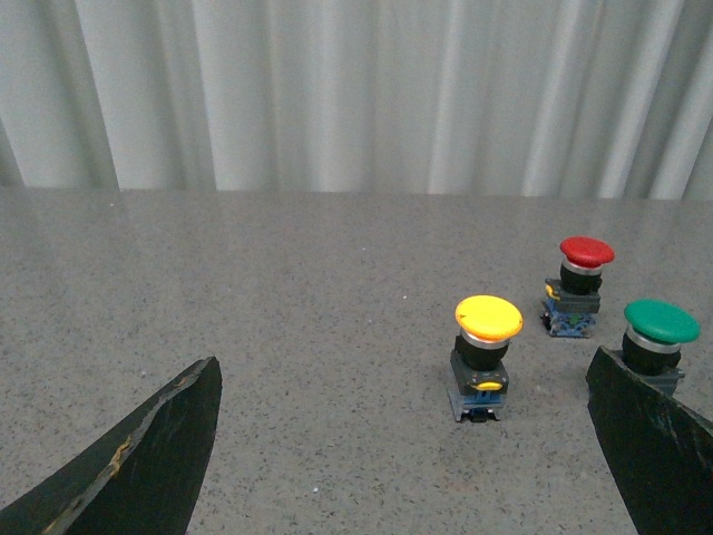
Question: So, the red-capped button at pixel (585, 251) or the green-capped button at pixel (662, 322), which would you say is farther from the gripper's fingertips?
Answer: the red-capped button

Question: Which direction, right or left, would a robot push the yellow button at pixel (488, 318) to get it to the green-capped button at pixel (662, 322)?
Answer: right

